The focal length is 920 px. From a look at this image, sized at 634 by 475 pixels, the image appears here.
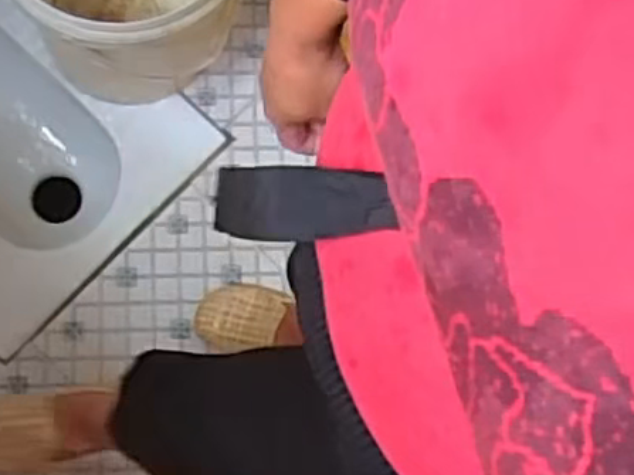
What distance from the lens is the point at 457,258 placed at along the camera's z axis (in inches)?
9.07

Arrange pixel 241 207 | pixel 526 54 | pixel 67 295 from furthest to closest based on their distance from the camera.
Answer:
pixel 67 295
pixel 241 207
pixel 526 54

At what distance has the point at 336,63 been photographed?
54.4cm

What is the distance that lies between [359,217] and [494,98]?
0.127 metres

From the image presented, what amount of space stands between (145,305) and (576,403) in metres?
0.991

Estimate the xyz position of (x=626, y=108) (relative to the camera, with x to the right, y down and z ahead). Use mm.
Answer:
(60, -26, 190)

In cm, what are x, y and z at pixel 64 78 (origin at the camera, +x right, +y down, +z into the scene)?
(-33.7, -21.2, 118.6)

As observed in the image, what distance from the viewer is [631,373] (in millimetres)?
200

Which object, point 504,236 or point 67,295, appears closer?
point 504,236

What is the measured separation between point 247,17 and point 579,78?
110.7 centimetres

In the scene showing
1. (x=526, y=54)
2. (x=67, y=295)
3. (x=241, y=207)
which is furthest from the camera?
(x=67, y=295)

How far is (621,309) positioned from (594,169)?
29mm

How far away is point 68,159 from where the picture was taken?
4.277ft

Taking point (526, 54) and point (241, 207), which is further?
point (241, 207)

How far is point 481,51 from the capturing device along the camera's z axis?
0.712 feet

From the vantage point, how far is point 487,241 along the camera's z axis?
0.731 ft

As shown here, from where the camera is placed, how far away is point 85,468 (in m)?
1.111

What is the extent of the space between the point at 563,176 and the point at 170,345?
39.46 inches

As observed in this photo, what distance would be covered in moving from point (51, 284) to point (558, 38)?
1024 mm

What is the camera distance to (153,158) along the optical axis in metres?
1.211

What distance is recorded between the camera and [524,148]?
0.690 feet

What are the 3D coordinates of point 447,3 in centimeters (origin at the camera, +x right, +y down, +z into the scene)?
(3.1, -5.6, 22.3)

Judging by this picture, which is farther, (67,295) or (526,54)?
(67,295)
